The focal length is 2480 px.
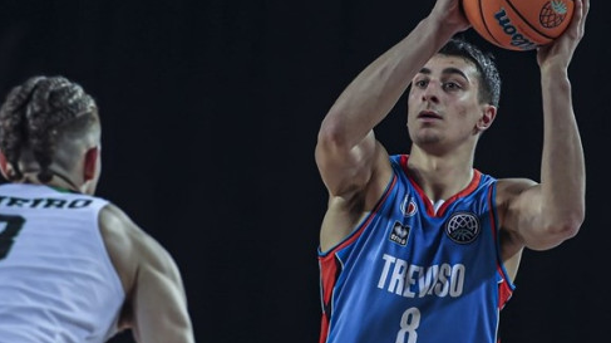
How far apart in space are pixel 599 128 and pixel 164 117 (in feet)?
11.1

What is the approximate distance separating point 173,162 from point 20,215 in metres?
13.5

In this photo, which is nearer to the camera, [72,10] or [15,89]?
[15,89]

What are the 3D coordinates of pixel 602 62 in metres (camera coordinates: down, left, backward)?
(-0.83, -2.27, -19.06)

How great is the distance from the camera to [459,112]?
8.96m

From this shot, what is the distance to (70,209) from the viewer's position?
597 centimetres

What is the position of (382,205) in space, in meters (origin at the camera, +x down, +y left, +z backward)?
(0.12, -0.27, -8.72)

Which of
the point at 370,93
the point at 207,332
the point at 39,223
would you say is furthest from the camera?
the point at 207,332

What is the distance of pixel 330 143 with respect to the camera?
820 cm

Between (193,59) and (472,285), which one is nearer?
(472,285)

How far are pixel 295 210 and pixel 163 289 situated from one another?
13.4 meters

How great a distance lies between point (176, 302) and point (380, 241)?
2.80 metres

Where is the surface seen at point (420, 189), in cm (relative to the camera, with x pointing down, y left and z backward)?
(6, -41, -893)

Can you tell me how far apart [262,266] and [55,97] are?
41.9 feet

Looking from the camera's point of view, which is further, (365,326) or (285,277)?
(285,277)

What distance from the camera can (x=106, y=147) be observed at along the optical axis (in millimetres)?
19624

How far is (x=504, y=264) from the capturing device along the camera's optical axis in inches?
350

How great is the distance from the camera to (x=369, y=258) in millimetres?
8561

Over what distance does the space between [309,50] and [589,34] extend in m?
2.17

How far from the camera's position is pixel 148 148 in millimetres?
19446

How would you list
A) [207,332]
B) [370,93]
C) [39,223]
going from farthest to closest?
[207,332] > [370,93] > [39,223]

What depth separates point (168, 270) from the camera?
19.5ft

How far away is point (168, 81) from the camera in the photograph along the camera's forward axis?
64.5 feet
